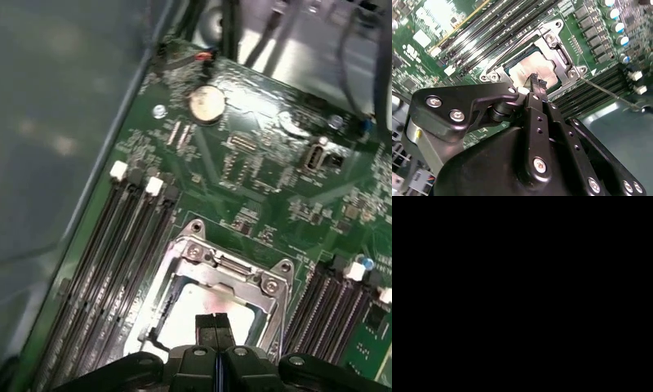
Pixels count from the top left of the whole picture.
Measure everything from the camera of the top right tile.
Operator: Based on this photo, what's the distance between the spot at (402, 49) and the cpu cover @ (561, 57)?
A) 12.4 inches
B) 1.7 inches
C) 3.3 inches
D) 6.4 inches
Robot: D
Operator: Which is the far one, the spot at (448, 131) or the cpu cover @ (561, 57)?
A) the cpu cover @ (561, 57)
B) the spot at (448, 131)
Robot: A
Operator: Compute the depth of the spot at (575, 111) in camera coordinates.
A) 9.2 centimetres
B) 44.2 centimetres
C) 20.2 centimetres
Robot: C
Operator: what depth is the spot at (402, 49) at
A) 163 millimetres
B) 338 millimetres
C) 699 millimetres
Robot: A
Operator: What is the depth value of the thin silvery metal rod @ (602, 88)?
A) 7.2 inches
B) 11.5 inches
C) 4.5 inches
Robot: A
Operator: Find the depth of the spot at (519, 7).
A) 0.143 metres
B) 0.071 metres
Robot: A
